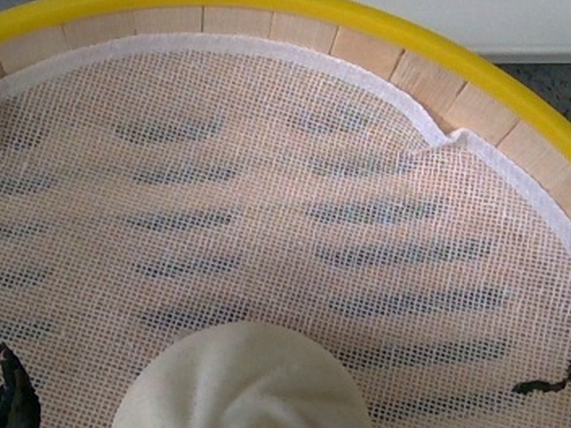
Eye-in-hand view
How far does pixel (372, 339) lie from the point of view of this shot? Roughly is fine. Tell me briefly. Pixel (372, 339) is at a depth of 17 cm.
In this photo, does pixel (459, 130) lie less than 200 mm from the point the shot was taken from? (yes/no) yes
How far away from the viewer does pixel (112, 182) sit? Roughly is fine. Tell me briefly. In camera coordinates, pixel (112, 182) has a depth of 17 cm.
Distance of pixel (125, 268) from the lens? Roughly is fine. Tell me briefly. Pixel (125, 268) sits 16 cm from the camera.
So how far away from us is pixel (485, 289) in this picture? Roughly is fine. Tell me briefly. The range from the camera to pixel (485, 289) is 17 cm.
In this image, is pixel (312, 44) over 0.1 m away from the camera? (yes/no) yes
